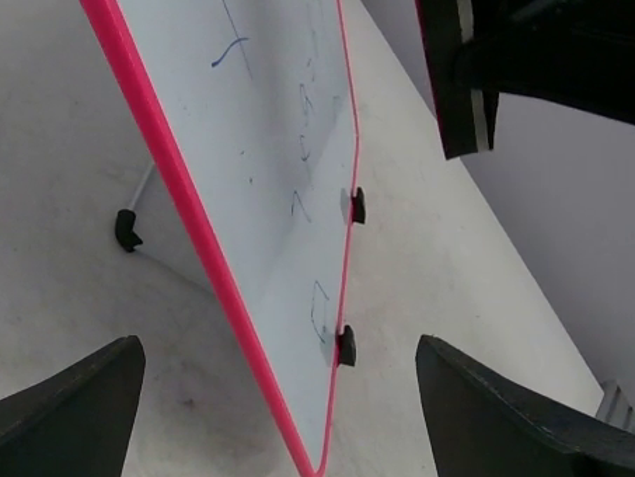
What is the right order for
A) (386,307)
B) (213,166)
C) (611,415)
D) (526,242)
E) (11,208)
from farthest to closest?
(526,242) → (611,415) → (386,307) → (11,208) → (213,166)

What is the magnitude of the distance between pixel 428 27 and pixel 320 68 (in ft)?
0.612

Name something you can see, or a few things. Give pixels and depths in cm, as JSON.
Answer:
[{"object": "eraser", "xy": [456, 48], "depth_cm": 18.4}]

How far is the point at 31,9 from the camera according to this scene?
35.5 centimetres

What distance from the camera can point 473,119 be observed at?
0.199 m

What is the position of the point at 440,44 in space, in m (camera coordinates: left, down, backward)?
(-0.039, -0.062, -0.184)

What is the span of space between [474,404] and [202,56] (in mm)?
126

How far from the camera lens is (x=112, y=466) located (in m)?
0.119

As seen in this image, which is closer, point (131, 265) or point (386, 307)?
point (131, 265)

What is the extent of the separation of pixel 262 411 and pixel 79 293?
0.406ft

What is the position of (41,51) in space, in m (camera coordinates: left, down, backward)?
(0.172, -0.117, -0.341)

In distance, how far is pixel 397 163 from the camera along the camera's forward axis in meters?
0.642

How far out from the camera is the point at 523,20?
0.580 ft

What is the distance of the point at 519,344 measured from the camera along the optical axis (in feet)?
2.059

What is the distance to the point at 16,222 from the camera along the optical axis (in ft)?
0.878

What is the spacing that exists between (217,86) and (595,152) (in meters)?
0.690

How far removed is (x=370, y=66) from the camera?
738 mm

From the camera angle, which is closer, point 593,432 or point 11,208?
point 593,432
